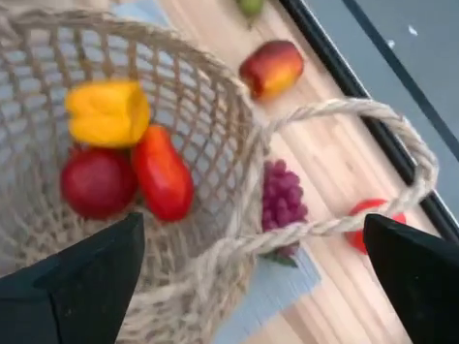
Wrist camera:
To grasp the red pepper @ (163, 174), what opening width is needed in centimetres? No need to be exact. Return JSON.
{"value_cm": 5}
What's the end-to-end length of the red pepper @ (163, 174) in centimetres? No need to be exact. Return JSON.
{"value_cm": 11}
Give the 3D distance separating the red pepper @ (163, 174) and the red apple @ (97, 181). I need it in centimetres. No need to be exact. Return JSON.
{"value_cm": 7}
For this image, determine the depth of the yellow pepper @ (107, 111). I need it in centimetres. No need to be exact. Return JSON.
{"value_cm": 30}
